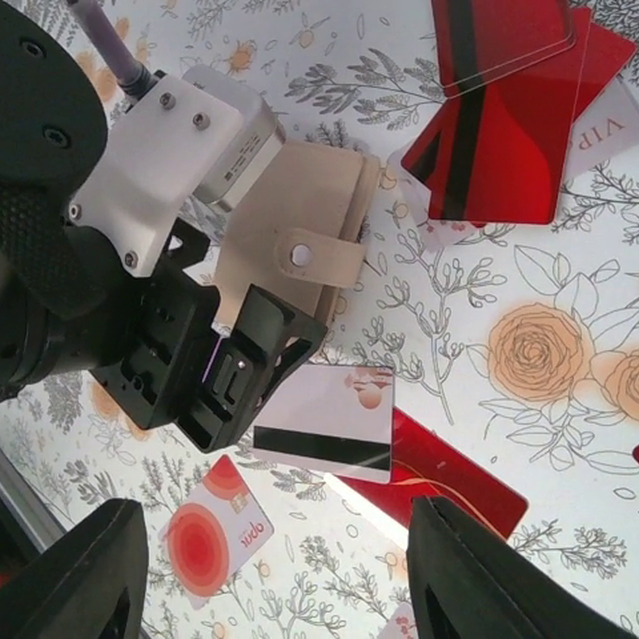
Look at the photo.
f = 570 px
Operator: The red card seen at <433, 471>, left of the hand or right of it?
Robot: Right
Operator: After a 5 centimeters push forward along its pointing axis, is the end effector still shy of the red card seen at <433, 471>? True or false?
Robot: True
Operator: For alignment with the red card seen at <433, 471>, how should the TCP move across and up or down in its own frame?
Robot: Right 6.6 centimeters, then down 9.7 centimeters
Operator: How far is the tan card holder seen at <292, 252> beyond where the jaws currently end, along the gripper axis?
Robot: 19.4 centimeters
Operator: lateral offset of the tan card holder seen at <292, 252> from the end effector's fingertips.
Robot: Right 0.2 centimeters
